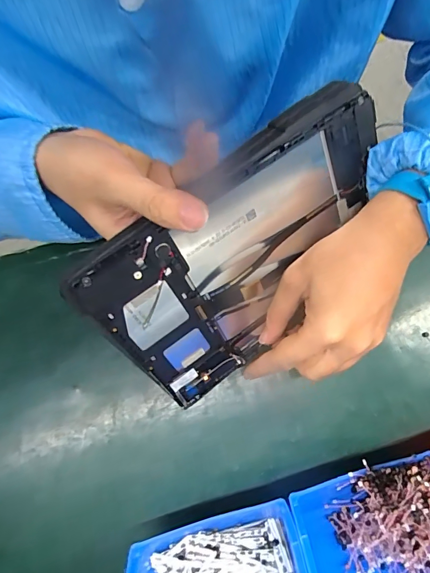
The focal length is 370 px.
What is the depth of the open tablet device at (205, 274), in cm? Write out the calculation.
Edges: (79, 312), (371, 97)
Physical span ~ 28.0 cm
Span in pixels = sqrt((371 - 79)**2 + (312 - 97)**2) = 363 px
Depth = focal length * physical span / span in pixels = 370 * 28.0 / 363 = 28.5 cm
